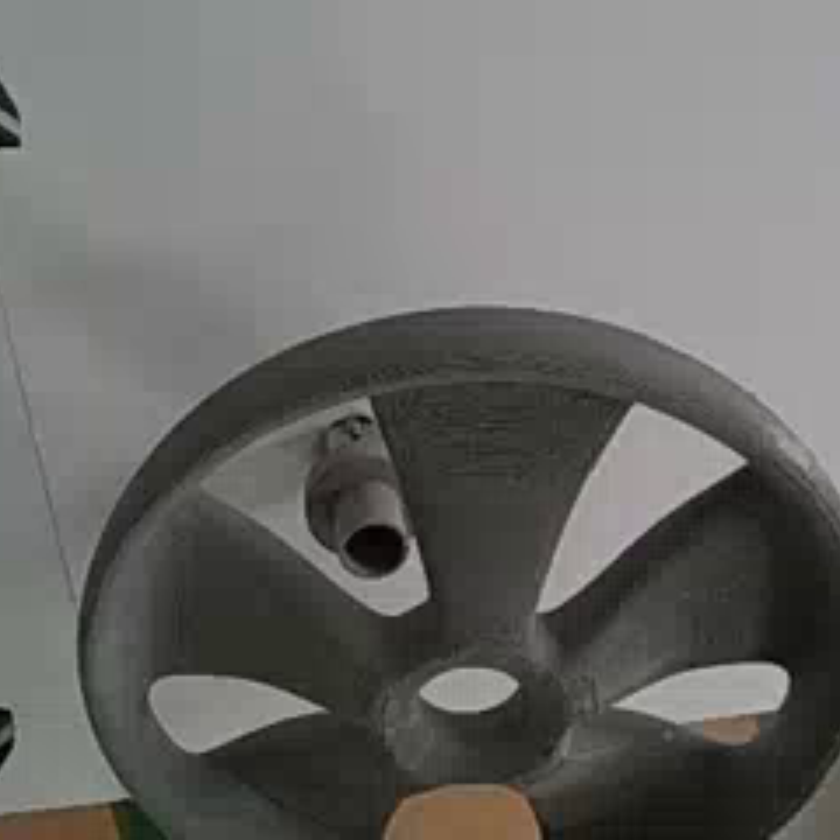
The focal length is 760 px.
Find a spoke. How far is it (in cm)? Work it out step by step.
Position in the image: (313, 761)
Opposite edges: (246, 735), (397, 802)
Size in pixels = √((397 − 246)² + (802 − 735)²) = 165 px
Real size ≈ 7.1 cm
Depth = focal length × real size / size in pixels = 760 × 7.1 / 165 = 32.7 cm
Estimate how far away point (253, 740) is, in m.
0.33
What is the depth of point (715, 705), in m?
0.64
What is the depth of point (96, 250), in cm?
41.9
